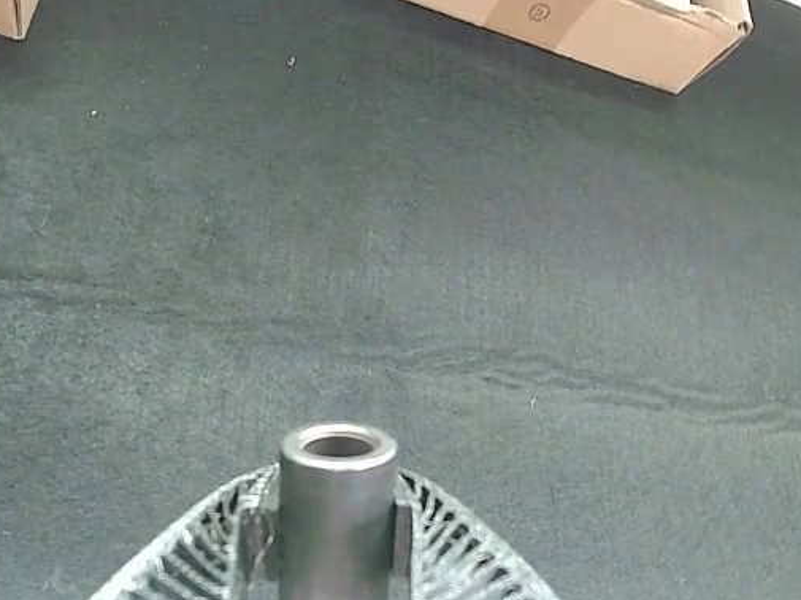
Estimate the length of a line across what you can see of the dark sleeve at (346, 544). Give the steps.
True size: about 2.1 cm
Endpoints: (273, 540), (394, 548)
Size in the image = sqrt((394 - 273)^2 + (548 - 540)^2) = 121 px
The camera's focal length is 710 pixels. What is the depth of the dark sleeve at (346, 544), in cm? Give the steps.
Depth = focal length * true size / size in the image = 710 * 2.1 / 121 = 12.3 cm
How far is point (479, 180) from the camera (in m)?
0.334
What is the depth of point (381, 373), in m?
0.285
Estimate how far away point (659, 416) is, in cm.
32.5
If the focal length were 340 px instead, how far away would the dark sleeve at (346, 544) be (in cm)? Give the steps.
Depth = focal length * true size / size in the image = 340 * 2.1 / 121 = 5.9 cm
